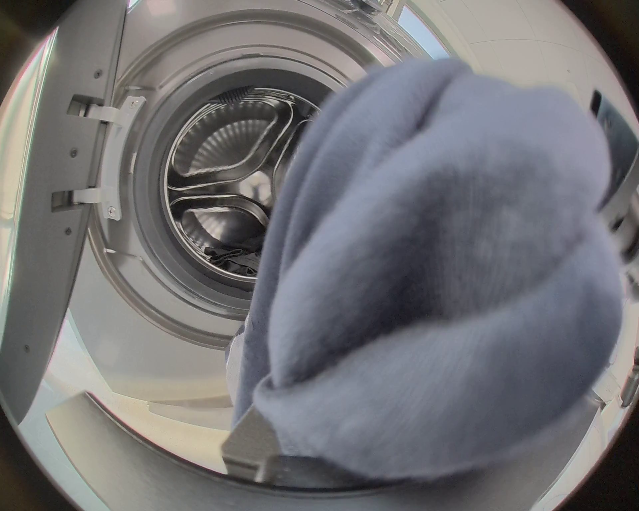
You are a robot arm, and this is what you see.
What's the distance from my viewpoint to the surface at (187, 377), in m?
0.212 m.
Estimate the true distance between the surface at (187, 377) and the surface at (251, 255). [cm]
25.4 cm.
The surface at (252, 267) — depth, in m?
0.294 m.
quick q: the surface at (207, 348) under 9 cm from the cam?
No.
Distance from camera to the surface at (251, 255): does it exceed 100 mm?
Yes.
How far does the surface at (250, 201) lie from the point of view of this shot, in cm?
41.9 cm.
